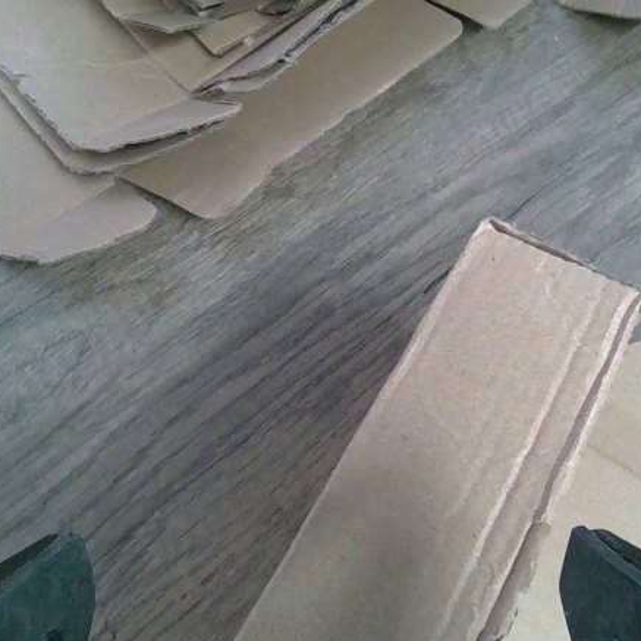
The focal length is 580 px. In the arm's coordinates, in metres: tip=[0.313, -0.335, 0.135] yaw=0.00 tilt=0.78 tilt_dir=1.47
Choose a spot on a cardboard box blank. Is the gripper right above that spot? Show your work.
Cardboard box blank: at (385, 590)
Where the gripper would land: (314, 565)
Error right in the picture ≈ 0.014 m
Error up in the picture ≈ -0.005 m
Picture right, in the arm's axes = (cos(yaw), sin(yaw)) = (cos(0.00), sin(0.00)) = (1.000, 0.000)
Picture up, in the arm's axes = (-sin(yaw), cos(yaw)) = (0.000, 1.000)
Move = error right × picture right + error up × picture up = 0.014 × (1.000, 0.000) + (-0.005) × (0.000, 1.000) = (0.014, -0.005) m
Target = tip + move = (0.313, -0.335) + (0.014, -0.005) = (0.327, -0.340) m
Length of the move = √(0.014² + (-0.005)²) = 0.015 m
Lined up (within 0.02 m)? 0.015 < 0.02, so yes
